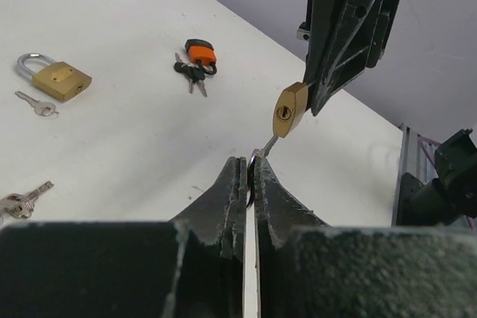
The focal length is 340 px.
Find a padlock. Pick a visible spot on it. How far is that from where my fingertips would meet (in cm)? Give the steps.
Where the fingertips would meet: at (251, 165), depth ≈ 14.9 cm
Padlock: at (61, 81), depth ≈ 37.0 cm
Forward = object depth − fingertip depth = 37.0 − 14.9 = 22.1 cm
Right of the fingertips ≈ -20.8 cm
Down from the fingertips ≈ -6.5 cm
Total distance = √(forward² + right² + down²) = √(22.1² + (-20.8)² + (-6.5)²) = 31.0 cm
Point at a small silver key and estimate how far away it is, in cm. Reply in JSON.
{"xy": [41, 108], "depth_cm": 34.9}
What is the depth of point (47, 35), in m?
0.437
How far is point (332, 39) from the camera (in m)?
0.249
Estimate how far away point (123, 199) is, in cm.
31.8
